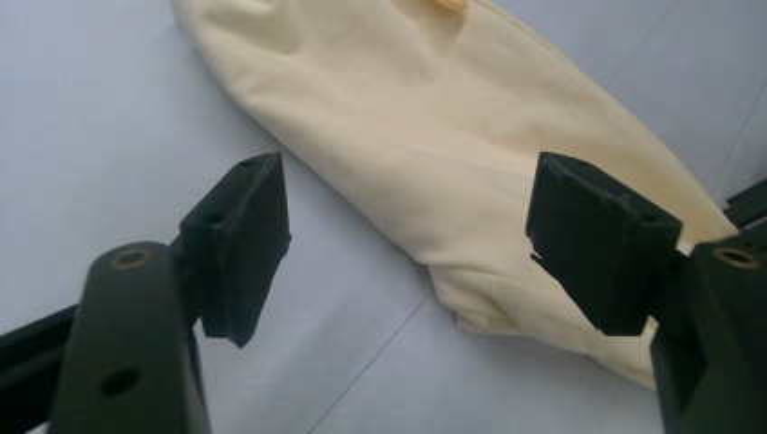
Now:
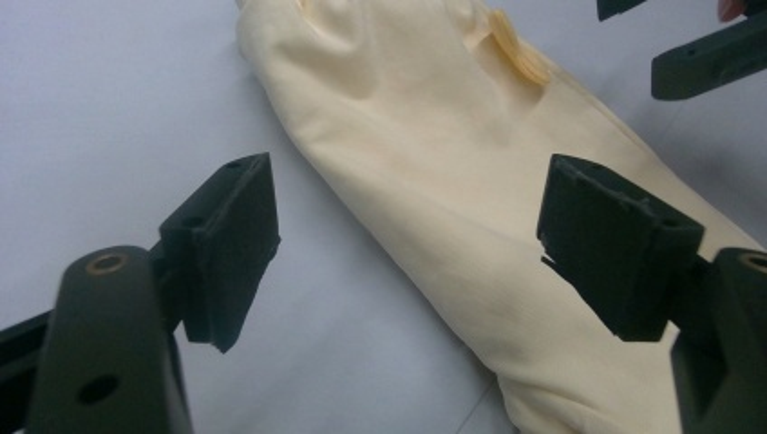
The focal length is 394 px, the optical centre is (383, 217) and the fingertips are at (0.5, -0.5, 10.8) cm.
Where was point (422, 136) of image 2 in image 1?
[349, 80]
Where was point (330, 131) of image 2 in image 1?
[263, 84]
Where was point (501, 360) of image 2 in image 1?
[426, 252]
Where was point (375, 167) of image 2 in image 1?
[308, 111]
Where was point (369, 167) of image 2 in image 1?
[302, 111]
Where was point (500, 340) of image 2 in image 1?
[423, 235]
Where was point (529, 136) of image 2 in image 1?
[454, 66]
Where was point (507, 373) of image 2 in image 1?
[431, 261]
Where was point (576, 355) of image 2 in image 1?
[483, 237]
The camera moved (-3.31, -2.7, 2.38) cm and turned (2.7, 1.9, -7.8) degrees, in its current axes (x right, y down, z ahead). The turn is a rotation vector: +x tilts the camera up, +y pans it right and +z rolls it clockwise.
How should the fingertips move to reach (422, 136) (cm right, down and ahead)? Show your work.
Same point in image 1: (349, 80)
Lens distortion: small
With the camera's turn undone = (349, 80) rotated by (-2.7, -1.9, 7.8) degrees = (354, 96)
Disparity in x = 354 - 422 = -68 px
Pixels from centre = 354 - 383 = -29 px
Depth = (focal length * move right - pixels from centre * move ahead) / disparity = (394 * (-3.31) - (-29) * 2.38) / (-68) = (-1304.14 - (-69.02)) / (-68) = -1235.12 / (-68) = 18.2 cm
Right of the camera = (x - centre x) * depth / focal length = (422 - 383) * 18.2 / 394 = 1.8 cm
Down from the camera = (y - centre y) * depth / focal length = (136 - 217) * 18.2 / 394 = -3.7 cm
From the fingertips = (right, down, depth) - fingertips = (1.8, -3.7, 18.2) - (0.5, -0.5, 10.8) = (1.3, -3.2, 7.4) cm
Is that point where the fingertips would close? no
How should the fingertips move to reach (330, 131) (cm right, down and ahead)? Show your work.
Same point in image 1: (263, 84)
Lens distortion: small
With the camera's turn undone = (263, 84) rotated by (-2.7, -1.9, 7.8) degrees = (269, 87)
Disparity in x = 269 - 330 = -61 px
Pixels from centre = 269 - 383 = -114 px
Depth = (focal length * move right - pixels from centre * move ahead) / disparity = (394 * (-3.31) - (-114) * 2.38) / (-61) = (-1304.14 - (-271.32)) / (-61) = -1032.82 / (-61) = 16.9 cm
Right of the camera = (x - centre x) * depth / focal length = (330 - 383) * 16.9 / 394 = -2.3 cm
Down from the camera = (y - centre y) * depth / focal length = (131 - 217) * 16.9 / 394 = -3.7 cm
From the fingertips = (right, down, depth) - fingertips = (-2.3, -3.7, 16.9) - (0.5, -0.5, 10.8) = (-2.8, -3.2, 6.1) cm
Is that point where the fingertips would close? no
